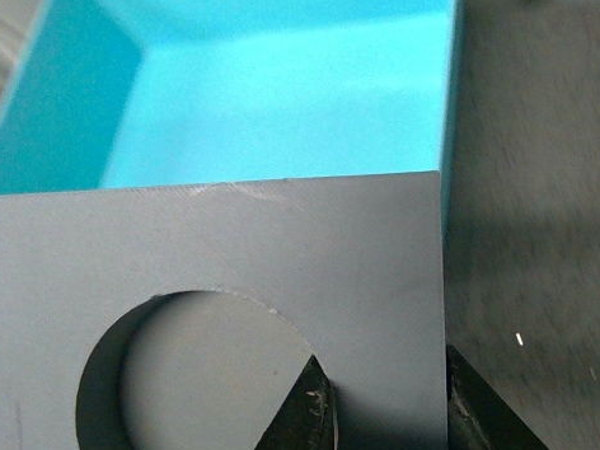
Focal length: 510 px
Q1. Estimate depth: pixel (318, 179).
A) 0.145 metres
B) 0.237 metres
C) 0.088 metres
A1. C) 0.088 metres

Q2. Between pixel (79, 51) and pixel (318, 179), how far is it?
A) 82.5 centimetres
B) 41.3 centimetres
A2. B) 41.3 centimetres

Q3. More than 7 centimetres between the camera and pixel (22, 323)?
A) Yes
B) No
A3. A) Yes

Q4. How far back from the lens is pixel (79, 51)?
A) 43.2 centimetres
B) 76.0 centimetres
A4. A) 43.2 centimetres

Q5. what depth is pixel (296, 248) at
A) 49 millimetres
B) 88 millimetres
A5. B) 88 millimetres

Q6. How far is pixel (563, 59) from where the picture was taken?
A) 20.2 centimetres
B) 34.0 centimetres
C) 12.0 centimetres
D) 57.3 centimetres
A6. B) 34.0 centimetres

